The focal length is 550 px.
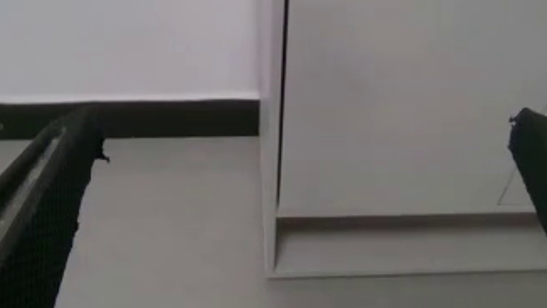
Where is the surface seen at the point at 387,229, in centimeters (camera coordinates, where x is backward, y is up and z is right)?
(-62.5, -8.5, 12.7)

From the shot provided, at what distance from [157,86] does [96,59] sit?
0.079 meters

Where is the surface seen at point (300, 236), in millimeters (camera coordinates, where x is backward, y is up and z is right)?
(-625, -93, 28)

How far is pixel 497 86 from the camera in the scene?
1.393ft

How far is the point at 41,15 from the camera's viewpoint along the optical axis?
0.606 meters

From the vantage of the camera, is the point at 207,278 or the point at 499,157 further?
the point at 207,278

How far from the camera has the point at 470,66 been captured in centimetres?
40.9

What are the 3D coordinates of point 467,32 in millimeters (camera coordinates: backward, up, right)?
(-388, 85, 135)

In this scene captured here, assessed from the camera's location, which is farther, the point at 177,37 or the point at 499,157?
the point at 177,37

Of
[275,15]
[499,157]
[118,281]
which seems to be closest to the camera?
[275,15]

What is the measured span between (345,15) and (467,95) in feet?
0.416

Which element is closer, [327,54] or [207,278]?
[327,54]

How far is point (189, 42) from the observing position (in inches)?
25.39

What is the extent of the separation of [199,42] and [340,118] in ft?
0.890

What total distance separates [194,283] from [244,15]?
304 mm

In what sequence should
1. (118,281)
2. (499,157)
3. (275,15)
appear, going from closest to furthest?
(275,15) < (499,157) < (118,281)

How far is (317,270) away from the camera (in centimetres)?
60.6

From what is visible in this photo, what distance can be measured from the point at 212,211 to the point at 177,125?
0.429ft

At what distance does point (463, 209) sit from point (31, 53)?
0.508 m

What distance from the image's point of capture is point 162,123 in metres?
0.716

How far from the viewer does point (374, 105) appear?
430 millimetres

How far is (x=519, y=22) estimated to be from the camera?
384mm

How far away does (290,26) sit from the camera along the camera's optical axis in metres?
0.371
